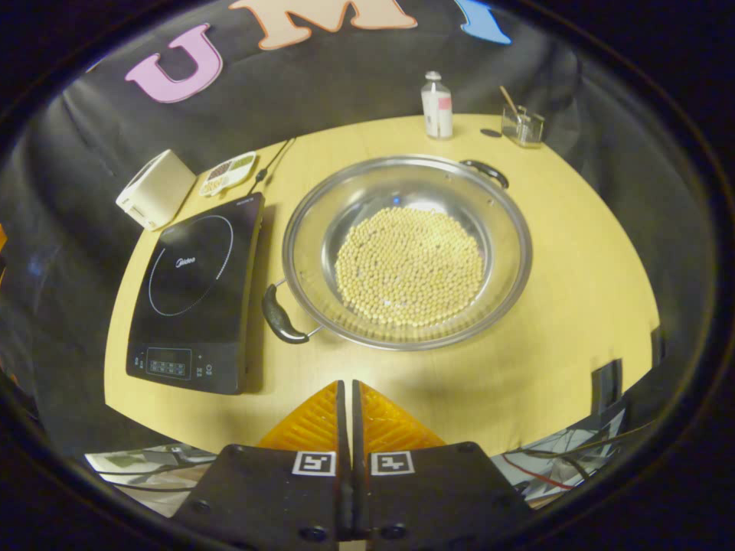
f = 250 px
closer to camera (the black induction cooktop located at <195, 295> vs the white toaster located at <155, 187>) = black induction cooktop
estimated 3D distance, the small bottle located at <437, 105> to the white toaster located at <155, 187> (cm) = 69.5
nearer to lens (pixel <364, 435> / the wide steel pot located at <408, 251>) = pixel <364, 435>
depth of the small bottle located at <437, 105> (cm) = 37.2
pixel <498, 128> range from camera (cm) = 48.1
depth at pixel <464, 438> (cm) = 20.3
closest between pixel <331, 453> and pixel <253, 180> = pixel <331, 453>
